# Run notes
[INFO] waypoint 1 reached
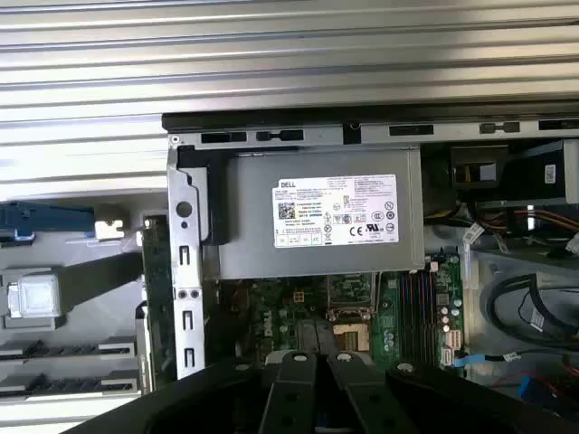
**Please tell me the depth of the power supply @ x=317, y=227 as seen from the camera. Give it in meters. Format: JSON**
{"value_m": 0.223}

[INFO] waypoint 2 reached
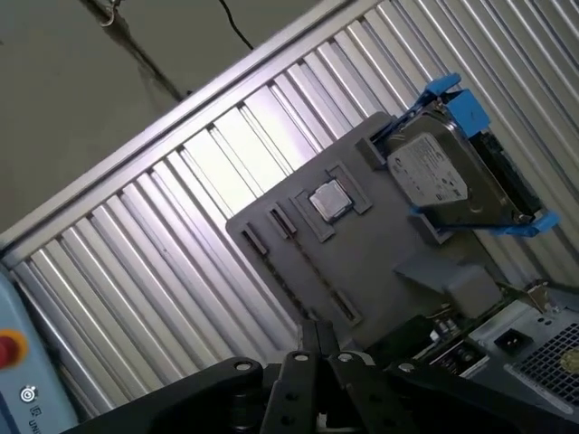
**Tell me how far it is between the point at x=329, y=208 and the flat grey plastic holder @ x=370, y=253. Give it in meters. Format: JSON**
{"value_m": 0.065}

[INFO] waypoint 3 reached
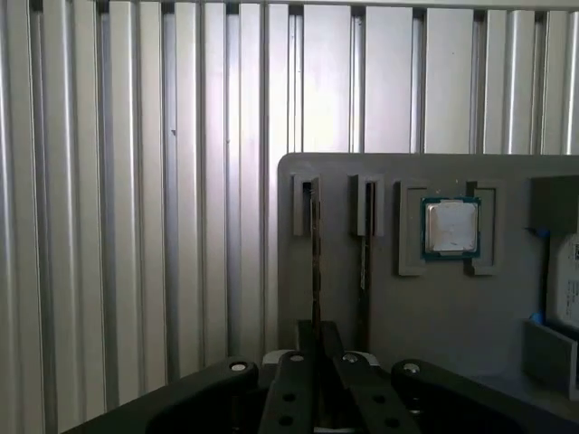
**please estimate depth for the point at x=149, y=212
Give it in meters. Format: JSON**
{"value_m": 0.226}

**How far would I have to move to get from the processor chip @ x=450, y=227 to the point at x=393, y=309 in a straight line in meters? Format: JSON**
{"value_m": 0.062}

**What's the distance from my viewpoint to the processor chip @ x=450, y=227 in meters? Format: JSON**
{"value_m": 0.213}

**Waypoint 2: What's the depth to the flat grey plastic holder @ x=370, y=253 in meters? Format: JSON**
{"value_m": 0.372}

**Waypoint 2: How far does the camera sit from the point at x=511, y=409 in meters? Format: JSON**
{"value_m": 0.083}

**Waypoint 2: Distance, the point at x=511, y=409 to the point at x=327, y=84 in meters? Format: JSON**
{"value_m": 0.350}

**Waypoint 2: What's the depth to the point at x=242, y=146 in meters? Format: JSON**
{"value_m": 0.376}

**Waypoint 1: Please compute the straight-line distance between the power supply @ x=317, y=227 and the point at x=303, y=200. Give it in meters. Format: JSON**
{"value_m": 0.019}

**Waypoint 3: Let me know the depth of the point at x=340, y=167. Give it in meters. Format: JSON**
{"value_m": 0.219}

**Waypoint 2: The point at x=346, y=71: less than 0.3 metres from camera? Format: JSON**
{"value": false}

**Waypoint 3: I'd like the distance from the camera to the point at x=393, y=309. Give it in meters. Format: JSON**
{"value_m": 0.226}

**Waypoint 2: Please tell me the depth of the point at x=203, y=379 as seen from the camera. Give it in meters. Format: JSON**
{"value_m": 0.097}

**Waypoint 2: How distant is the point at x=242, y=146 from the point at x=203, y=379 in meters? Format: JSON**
{"value_m": 0.306}

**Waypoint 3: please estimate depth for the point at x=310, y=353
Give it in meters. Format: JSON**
{"value_m": 0.121}

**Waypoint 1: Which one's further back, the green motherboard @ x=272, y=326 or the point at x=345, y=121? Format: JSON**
{"value": "green motherboard @ x=272, y=326"}

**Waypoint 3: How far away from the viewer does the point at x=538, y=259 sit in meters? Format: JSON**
{"value_m": 0.227}

